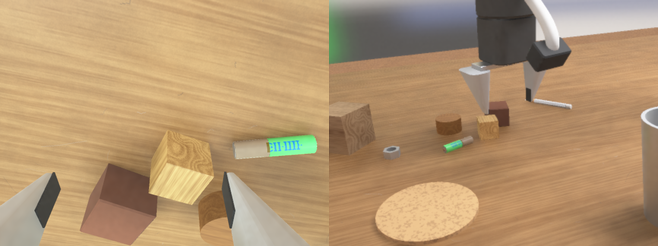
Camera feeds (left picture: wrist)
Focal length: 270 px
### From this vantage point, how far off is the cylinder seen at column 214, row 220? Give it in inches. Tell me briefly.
The depth of the cylinder seen at column 214, row 220 is 6.9 in.

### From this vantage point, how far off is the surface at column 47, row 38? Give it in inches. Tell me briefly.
The depth of the surface at column 47, row 38 is 4.9 in.

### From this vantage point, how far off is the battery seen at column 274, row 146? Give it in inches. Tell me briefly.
The depth of the battery seen at column 274, row 146 is 5.9 in.

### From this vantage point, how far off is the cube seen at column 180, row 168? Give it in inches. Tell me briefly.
The depth of the cube seen at column 180, row 168 is 5.4 in.

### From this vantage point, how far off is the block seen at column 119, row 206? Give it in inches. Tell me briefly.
The depth of the block seen at column 119, row 206 is 6.1 in.

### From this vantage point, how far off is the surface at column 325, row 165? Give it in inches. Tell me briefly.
The depth of the surface at column 325, row 165 is 6.7 in.

